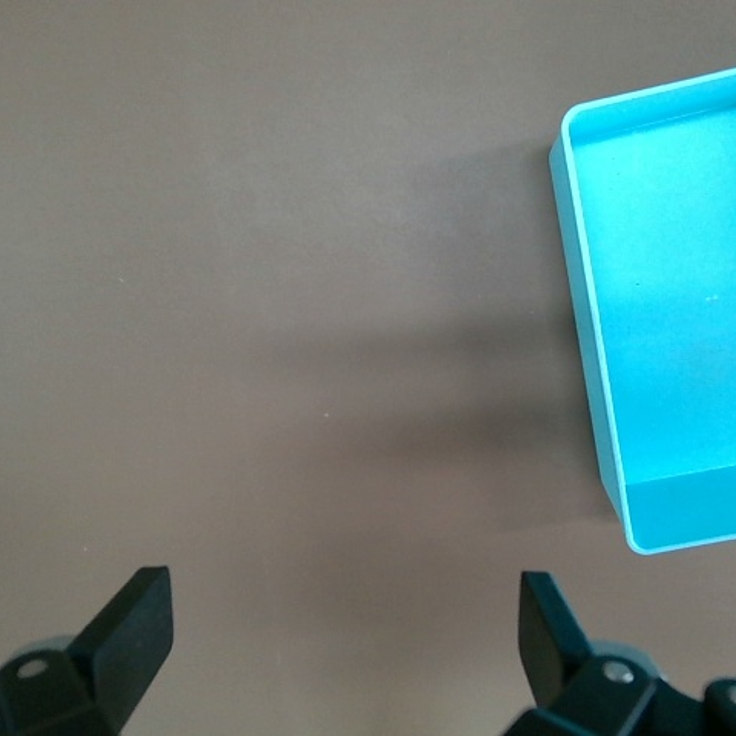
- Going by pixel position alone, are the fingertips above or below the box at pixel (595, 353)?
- Below.
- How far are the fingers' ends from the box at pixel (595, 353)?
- Approximately 30.3 centimeters.
